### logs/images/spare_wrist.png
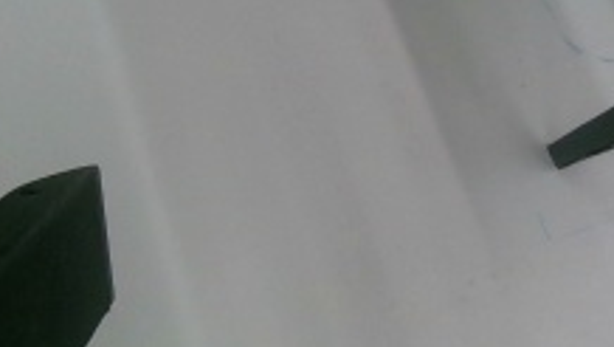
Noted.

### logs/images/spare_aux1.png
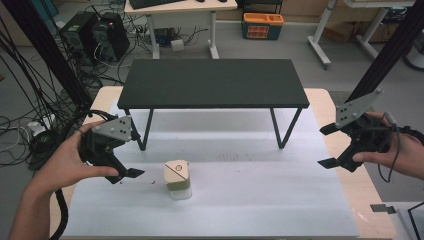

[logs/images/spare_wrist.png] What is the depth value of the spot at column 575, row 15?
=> 34.8cm.
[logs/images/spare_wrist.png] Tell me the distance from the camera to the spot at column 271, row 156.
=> 32.4cm.
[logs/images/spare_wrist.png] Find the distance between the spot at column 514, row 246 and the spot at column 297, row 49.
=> 15.8cm.
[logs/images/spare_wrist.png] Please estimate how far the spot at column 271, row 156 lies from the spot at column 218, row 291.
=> 7.4cm.
